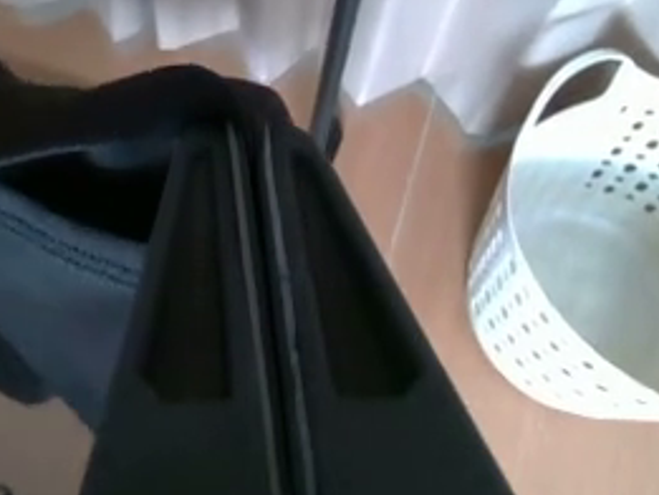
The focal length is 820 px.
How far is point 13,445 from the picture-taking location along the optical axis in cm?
112.6

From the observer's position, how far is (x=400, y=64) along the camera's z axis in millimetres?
1279

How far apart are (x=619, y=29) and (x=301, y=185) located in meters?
1.11

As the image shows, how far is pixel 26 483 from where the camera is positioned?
1.11 metres

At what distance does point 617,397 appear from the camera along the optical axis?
3.384 ft

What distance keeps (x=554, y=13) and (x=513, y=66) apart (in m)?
0.14

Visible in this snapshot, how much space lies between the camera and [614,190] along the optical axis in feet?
4.19

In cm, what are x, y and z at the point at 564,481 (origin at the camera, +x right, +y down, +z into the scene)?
(31.2, 31.8, 123.3)

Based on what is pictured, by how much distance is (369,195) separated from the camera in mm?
1317

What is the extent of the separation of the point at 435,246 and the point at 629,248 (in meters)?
0.28

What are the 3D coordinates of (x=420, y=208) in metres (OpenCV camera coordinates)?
(0.133, -0.063, 1.319)

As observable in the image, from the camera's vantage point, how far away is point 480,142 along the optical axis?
1369 mm

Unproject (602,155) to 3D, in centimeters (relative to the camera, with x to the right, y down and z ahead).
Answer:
(36.8, -13.1, 121.2)

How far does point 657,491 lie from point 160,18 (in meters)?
0.98

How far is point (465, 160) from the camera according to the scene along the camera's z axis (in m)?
1.35

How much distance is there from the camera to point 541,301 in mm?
979
